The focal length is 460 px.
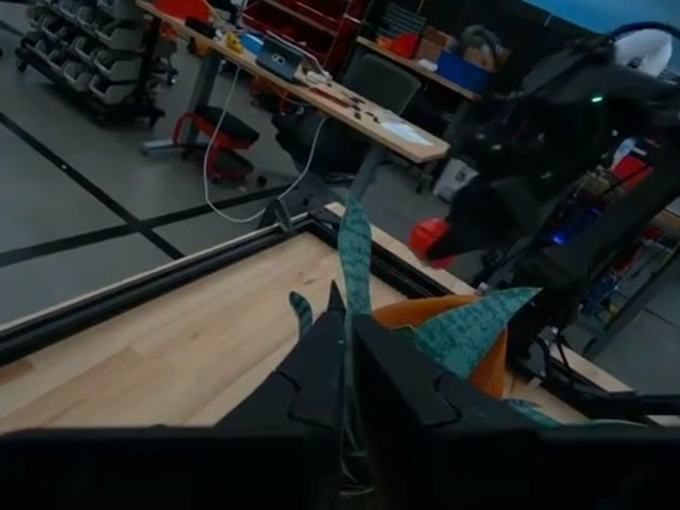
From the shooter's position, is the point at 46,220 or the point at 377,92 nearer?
the point at 46,220

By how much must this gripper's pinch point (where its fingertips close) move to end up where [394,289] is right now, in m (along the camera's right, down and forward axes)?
(0.083, 0.035, 0.624)

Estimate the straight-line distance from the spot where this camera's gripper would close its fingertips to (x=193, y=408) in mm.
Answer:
329

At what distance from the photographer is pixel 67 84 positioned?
2764 millimetres

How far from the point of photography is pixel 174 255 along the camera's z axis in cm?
203.4

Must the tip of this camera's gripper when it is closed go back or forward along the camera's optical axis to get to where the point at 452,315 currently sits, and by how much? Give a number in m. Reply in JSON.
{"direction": "forward", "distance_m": 0.175}

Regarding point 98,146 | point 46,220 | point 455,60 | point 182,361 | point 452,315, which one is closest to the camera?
point 452,315

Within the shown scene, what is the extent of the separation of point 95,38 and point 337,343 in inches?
126.87

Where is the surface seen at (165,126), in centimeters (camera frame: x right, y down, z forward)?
(-124.6, -91.2, 318.3)

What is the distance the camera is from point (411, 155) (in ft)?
6.39

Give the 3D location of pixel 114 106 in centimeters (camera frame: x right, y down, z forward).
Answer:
(-143.2, -93.9, 280.5)

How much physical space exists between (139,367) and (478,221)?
1.135 feet

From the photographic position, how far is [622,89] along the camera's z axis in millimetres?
431

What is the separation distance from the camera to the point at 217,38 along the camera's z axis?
7.476 ft

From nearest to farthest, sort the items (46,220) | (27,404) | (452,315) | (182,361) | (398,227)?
(452,315), (27,404), (182,361), (46,220), (398,227)

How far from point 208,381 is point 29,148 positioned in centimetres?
245.1

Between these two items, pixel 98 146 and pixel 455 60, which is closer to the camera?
pixel 98 146

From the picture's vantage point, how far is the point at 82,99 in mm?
2775

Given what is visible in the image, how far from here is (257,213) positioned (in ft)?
8.86

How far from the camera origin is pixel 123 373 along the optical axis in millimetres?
387

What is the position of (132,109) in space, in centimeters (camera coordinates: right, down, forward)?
(-137.5, -96.2, 294.2)

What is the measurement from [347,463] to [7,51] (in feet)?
13.19

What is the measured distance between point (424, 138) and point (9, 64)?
9.363 ft

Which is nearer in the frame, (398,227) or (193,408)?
(193,408)

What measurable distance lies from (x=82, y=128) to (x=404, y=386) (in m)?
3.13

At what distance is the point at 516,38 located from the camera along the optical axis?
3.81m

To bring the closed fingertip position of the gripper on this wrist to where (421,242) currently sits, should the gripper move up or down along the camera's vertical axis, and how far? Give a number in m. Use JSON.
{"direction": "up", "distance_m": 0.032}
